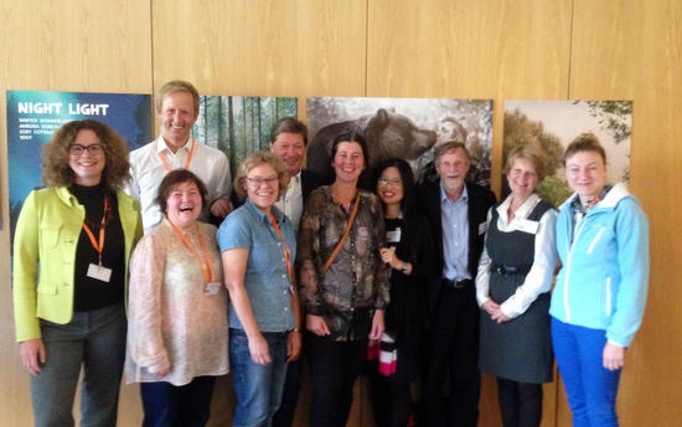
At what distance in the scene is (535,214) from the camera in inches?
103

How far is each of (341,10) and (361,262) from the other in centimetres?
170

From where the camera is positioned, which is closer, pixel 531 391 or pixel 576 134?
pixel 531 391

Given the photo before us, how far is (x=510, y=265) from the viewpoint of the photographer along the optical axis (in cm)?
261

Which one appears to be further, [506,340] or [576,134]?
[576,134]

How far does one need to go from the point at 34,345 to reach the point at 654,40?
409cm

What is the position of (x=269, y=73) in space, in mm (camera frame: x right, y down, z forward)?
(-473, -917, 3066)

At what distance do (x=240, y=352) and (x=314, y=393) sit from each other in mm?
512

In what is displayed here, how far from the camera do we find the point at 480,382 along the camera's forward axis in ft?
9.61

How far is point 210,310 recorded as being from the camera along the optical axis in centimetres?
221

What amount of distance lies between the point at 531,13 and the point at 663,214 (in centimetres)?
167

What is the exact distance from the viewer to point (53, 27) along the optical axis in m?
2.91

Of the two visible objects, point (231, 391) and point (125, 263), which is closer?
point (125, 263)

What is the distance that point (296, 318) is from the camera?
8.05ft

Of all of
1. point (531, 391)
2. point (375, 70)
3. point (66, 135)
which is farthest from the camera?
point (375, 70)

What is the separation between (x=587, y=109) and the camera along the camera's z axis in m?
3.21

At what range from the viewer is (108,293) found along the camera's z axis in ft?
7.13

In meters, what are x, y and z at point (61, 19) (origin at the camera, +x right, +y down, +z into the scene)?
(-1.75, -1.21, 2.91)

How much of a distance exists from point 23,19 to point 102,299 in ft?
6.41

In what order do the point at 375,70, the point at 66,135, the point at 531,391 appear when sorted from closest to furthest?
the point at 66,135, the point at 531,391, the point at 375,70

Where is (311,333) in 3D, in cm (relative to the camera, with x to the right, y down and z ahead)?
(-16, 65, 251)

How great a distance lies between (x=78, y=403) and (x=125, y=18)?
252cm

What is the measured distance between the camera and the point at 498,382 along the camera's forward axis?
277 cm
